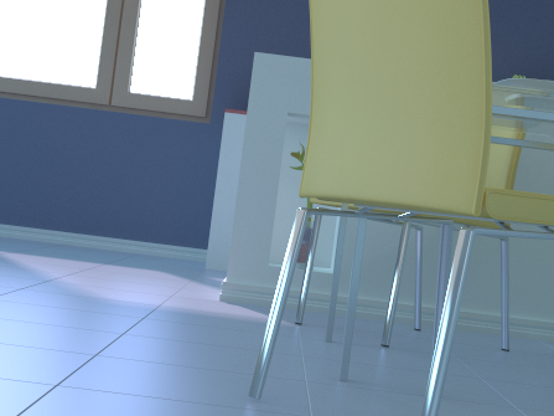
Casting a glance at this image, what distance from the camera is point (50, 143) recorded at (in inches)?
225

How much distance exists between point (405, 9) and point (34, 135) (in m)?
4.38

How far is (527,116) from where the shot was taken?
2.08 metres

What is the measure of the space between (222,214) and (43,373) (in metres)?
3.35

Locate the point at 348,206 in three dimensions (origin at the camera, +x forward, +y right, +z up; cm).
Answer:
(293, 19, 0)

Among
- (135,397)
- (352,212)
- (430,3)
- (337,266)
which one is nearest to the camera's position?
(430,3)

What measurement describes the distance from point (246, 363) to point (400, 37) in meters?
0.83

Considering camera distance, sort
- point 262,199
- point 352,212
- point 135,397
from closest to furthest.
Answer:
point 135,397 < point 352,212 < point 262,199

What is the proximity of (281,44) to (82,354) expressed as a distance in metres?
3.88

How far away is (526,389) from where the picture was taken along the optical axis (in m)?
2.29

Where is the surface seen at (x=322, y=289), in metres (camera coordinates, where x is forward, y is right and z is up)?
(3.51, 0.15, -0.26)

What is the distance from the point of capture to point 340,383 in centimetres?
206

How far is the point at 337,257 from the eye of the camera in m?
2.71

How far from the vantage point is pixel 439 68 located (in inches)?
61.2

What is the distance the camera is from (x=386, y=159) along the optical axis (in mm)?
1624

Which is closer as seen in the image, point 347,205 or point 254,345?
point 254,345

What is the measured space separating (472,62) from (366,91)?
0.64 feet

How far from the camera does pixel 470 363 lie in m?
2.64

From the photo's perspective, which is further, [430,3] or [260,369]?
[260,369]

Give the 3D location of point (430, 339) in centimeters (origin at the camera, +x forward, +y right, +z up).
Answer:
(309, 43, -37)

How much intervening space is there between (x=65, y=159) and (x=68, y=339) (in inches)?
143

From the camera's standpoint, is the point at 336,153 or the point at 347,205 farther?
the point at 347,205

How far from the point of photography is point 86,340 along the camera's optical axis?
2.20m
